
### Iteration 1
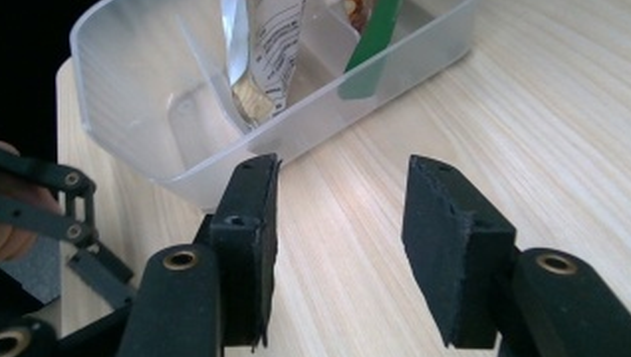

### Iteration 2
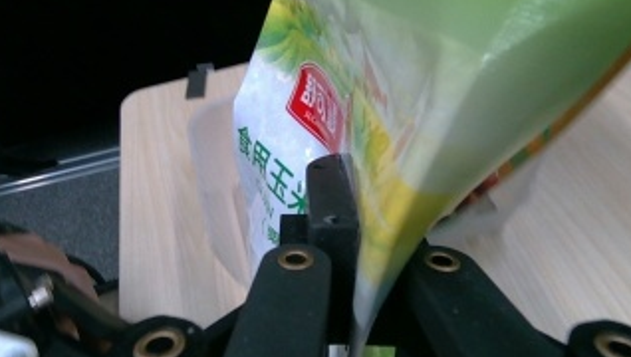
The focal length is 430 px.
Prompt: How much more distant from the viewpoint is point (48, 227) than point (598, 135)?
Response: 71.3 cm

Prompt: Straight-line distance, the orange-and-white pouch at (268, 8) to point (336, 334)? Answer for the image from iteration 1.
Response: 18.1 cm

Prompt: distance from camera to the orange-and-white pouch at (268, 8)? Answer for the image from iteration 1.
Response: 24.4 cm

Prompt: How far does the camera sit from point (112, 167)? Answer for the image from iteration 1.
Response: 33.2 cm

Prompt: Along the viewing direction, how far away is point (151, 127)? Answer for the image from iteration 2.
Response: 44.5 cm

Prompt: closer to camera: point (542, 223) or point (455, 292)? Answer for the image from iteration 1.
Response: point (455, 292)

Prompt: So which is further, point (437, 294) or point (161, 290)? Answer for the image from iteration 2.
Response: point (161, 290)

